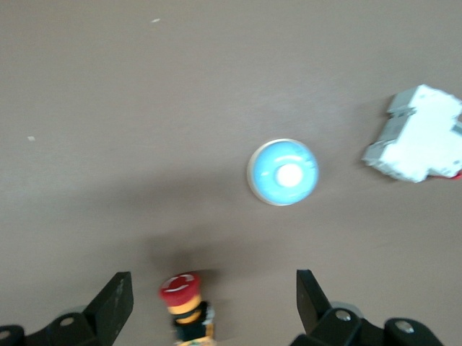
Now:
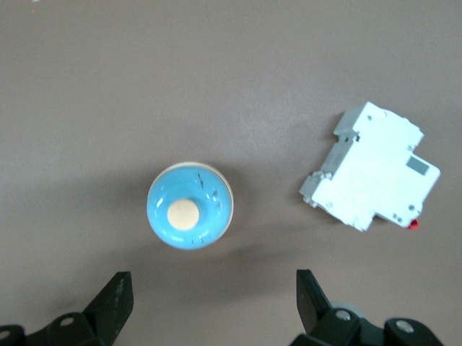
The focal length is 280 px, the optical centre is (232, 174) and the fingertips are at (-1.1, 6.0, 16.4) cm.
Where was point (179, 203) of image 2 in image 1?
[287, 166]
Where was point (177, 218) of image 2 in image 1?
[286, 178]
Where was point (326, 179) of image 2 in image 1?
[391, 144]
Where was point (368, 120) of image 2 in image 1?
[421, 98]
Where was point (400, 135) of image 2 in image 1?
[445, 108]
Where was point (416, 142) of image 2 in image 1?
[458, 113]
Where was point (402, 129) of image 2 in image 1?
[446, 103]
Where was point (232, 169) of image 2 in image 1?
[310, 143]
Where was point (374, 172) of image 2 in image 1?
[426, 137]
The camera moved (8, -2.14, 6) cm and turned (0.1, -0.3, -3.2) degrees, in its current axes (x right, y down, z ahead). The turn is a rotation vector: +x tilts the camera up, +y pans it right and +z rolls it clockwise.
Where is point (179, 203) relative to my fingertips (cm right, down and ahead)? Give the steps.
Same point in image 1: (287, 166)
Lens distortion: small
With the camera's turn undone = (287, 166) rotated by (-0.1, 0.3, 3.2) degrees = (289, 170)
Disparity in x = 289 − 179 = 110 px
Pixels from centre = 289 − 232 = 57 px
Depth = (focal length × move right − pixels from centre × move ahead) / disparity = (280 × 8 − 57 × 6) / 110 = (2240 − 342) / 110 = 1898 / 110 = 17.3 cm
Right of the camera = (x − centre x) × depth / focal length = (179 − 232) × 17.3 / 280 = -3.3 cm
Down from the camera = (y − centre y) × depth / focal length = (203 − 174) × 17.3 / 280 = 1.8 cm
From the fingertips = (right, down, depth) − fingertips = (-3.3, 1.8, 17.3) − (-1.1, 6.0, 16.4) = (-2.2, -4.2, 0.9) cm
Would the fingertips close on that exact spot? no
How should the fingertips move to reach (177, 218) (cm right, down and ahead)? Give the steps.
Same point in image 1: (286, 178)
Lens distortion: small
With the camera's turn undone = (286, 178) rotated by (-0.1, 0.3, 3.2) degrees = (287, 182)
Disparity in x = 287 − 177 = 110 px
Pixels from centre = 287 − 232 = 55 px
Depth = (focal length × move right − pixels from centre × move ahead) / disparity = (280 × 8 − 55 × 6) / 110 = (2240 − 330) / 110 = 1910 / 110 = 17.4 cm
Right of the camera = (x − centre x) × depth / focal length = (177 − 232) × 17.4 / 280 = -3.4 cm
Down from the camera = (y − centre y) × depth / focal length = (218 − 174) × 17.4 / 280 = 2.7 cm
From the fingertips = (right, down, depth) − fingertips = (-3.4, 2.7, 17.4) − (-1.1, 6.0, 16.4) = (-2.3, -3.3, 1.0) cm
Would the fingertips close on that exact spot? no
